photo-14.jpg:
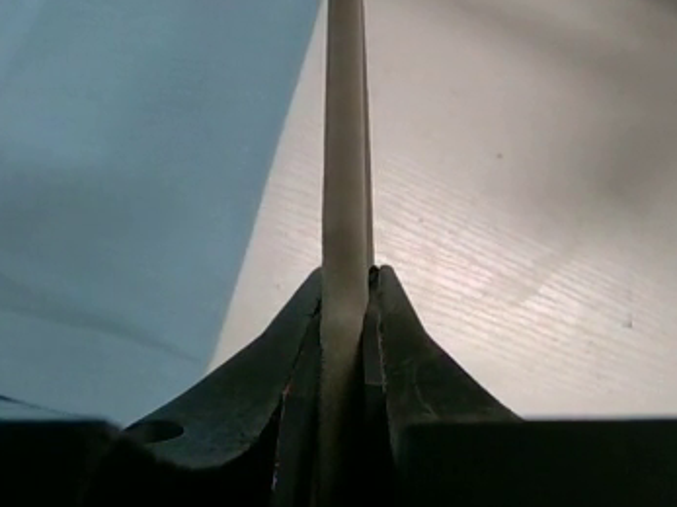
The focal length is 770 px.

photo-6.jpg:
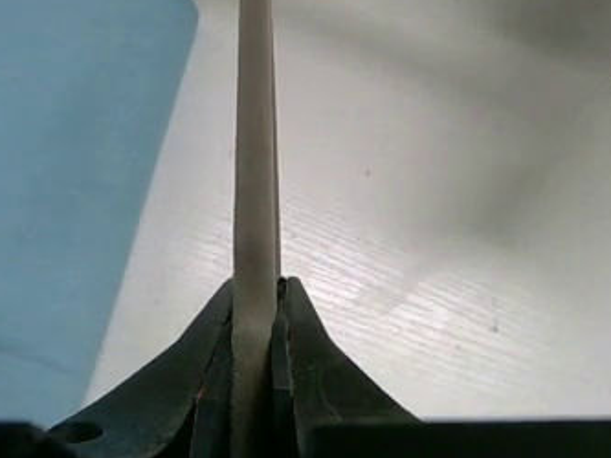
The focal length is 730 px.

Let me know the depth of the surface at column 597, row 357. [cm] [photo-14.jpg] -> 43.8 cm
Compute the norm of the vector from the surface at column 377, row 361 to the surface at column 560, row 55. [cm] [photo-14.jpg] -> 42.4 cm
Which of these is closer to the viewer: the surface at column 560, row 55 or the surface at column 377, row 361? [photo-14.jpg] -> the surface at column 377, row 361
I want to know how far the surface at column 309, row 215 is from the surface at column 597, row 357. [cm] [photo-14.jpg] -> 18.3 cm
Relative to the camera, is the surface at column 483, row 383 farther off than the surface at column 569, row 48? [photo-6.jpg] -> no
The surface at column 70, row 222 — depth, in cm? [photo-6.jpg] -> 38.4 cm
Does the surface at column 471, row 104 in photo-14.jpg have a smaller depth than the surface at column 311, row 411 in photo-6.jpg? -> no
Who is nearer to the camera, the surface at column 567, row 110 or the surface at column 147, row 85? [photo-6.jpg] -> the surface at column 147, row 85
